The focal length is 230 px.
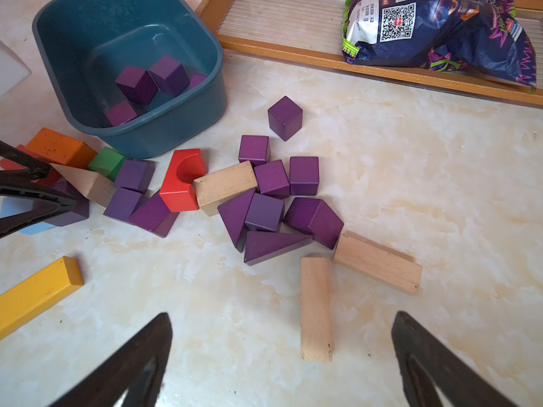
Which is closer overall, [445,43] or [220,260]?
[220,260]

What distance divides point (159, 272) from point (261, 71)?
10.69 inches

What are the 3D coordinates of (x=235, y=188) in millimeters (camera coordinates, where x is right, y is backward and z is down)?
(-35, -223, -14)

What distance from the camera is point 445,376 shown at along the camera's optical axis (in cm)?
6.9

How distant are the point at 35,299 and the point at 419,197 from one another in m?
0.378

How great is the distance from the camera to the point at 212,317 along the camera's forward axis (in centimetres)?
21.0

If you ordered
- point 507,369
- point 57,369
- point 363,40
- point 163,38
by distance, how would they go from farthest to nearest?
point 163,38 → point 363,40 → point 57,369 → point 507,369

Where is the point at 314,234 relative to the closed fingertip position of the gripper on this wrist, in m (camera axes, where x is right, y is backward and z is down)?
(0.037, -0.118, -0.021)

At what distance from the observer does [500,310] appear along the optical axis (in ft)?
0.646

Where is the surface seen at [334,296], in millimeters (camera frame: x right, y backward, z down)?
(58, -210, 79)

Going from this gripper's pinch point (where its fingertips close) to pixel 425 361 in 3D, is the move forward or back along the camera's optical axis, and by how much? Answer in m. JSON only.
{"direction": "back", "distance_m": 0.018}

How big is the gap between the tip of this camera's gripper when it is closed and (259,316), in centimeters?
12.2

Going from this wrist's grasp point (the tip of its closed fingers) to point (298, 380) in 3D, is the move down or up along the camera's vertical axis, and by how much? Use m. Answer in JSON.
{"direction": "down", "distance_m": 0.087}

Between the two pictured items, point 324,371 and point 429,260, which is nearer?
point 324,371

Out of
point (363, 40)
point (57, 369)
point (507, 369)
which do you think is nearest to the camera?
point (507, 369)

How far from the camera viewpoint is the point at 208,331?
0.206 metres

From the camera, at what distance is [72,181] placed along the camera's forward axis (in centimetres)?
23.7

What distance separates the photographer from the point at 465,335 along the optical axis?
192 mm

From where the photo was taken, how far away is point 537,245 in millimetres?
214

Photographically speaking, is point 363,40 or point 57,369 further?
point 363,40

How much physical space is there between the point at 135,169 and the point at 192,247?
10.6 centimetres

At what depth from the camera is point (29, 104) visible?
318 mm

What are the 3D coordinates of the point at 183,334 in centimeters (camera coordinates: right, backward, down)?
(-7.8, -20.7, 10.8)

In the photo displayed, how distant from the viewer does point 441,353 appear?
2.87 inches

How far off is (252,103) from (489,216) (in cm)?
29.2

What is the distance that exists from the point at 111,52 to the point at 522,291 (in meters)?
0.571

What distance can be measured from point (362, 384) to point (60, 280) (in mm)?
276
